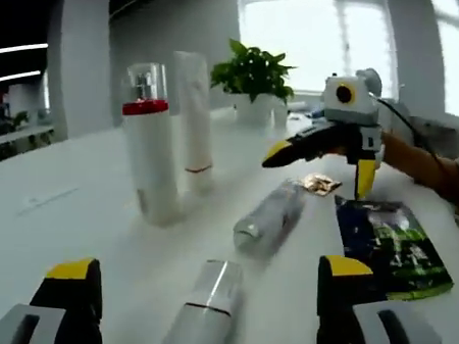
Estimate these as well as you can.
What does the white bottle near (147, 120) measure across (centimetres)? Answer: 4.3 centimetres
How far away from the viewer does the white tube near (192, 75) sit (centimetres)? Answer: 25.6 centimetres
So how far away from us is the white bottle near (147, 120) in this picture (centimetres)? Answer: 19.1 centimetres
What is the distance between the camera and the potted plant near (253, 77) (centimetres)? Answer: 82.6 centimetres
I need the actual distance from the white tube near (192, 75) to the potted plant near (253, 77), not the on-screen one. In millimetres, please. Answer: 656 millimetres
